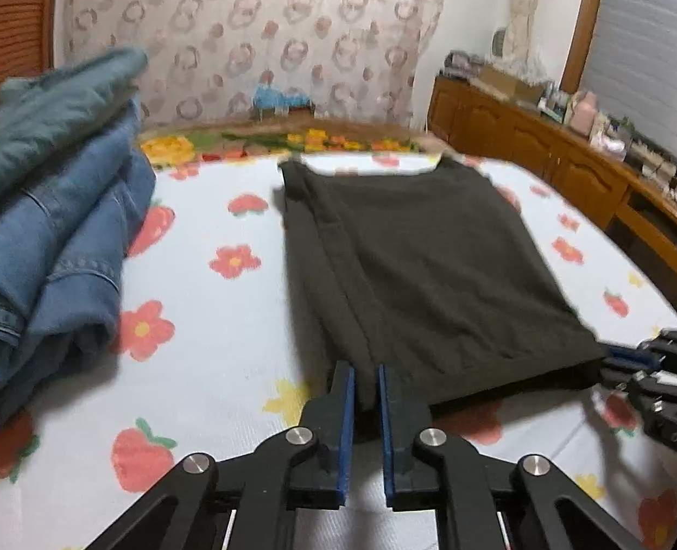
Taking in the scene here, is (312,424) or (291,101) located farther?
(291,101)

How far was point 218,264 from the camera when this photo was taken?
0.696ft

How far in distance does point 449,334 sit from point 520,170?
386 mm

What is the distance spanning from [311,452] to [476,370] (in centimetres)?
10.4

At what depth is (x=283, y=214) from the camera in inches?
10.38

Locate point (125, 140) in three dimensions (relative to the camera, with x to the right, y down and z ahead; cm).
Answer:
(-15.2, -9.6, 18.8)

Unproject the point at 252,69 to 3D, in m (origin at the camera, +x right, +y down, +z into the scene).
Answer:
(-0.505, -1.151, 1.588)

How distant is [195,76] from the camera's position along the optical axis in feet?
4.917

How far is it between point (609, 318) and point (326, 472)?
269 mm

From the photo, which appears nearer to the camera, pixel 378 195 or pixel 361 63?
pixel 378 195

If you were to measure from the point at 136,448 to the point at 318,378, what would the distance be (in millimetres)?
96

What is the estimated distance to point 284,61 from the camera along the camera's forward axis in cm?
161.0

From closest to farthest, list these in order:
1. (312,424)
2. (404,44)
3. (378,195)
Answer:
(312,424), (378,195), (404,44)

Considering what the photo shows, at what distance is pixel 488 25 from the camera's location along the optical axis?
5.411 feet

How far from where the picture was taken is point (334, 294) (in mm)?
175

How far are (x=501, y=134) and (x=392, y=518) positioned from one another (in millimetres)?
1797

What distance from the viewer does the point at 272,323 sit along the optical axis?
18.1 cm

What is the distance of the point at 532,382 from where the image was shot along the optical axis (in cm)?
16.3

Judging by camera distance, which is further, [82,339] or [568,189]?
[568,189]

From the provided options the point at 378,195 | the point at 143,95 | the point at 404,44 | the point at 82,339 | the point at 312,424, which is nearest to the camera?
the point at 312,424

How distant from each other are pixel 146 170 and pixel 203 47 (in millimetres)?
1702

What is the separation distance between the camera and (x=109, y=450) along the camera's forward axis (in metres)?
0.111

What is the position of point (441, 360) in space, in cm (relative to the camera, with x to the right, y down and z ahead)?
(5.2, 4.4, 16.1)
